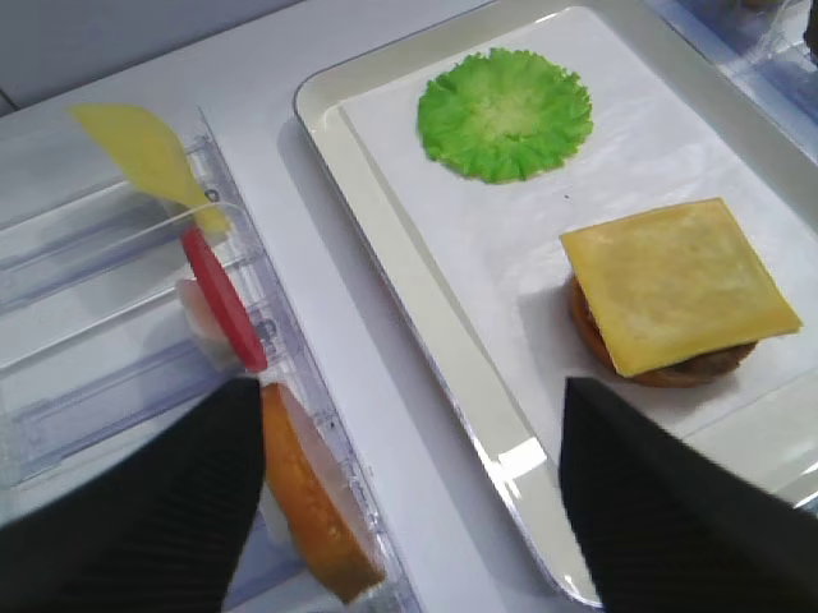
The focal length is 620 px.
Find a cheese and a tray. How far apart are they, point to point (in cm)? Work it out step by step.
Cheese: pixel (678, 286), depth ≈ 30.5 cm
Tray: pixel (515, 439), depth ≈ 31.4 cm
Offset in the image plane ≈ 10.9 cm
Depth offset = 31.4 - 30.5 = 0.9 cm
Straight-line distance = sqrt(offset in the image plane^2 + depth offset^2) = sqrt(10.9^2 + 0.9^2) = 10.9 cm
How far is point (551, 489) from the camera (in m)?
0.300
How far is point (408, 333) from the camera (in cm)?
35.6
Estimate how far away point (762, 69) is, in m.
0.430
